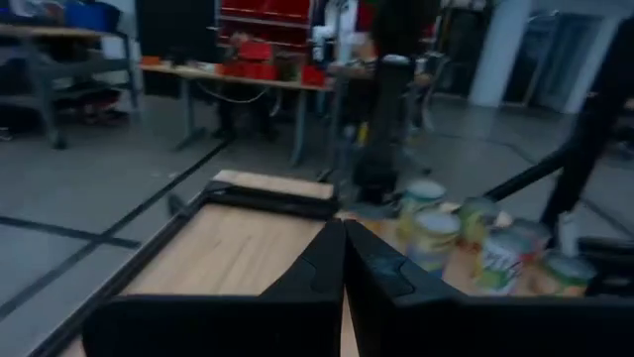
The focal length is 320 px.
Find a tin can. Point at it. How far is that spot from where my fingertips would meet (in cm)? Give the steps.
Where the fingertips would meet: pixel (348, 237), depth ≈ 11.0 cm
Tin can: pixel (423, 194), depth ≈ 54.2 cm
Forward = object depth - fingertip depth = 54.2 - 11.0 = 43.2 cm
Right of the fingertips ≈ 16.6 cm
Down from the fingertips ≈ 0.3 cm
Straight-line distance = √(forward² + right² + down²) = √(43.2² + 16.6² + 0.3²) = 46.3 cm
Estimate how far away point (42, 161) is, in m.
2.703
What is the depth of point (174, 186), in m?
2.550
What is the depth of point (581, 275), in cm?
45.0
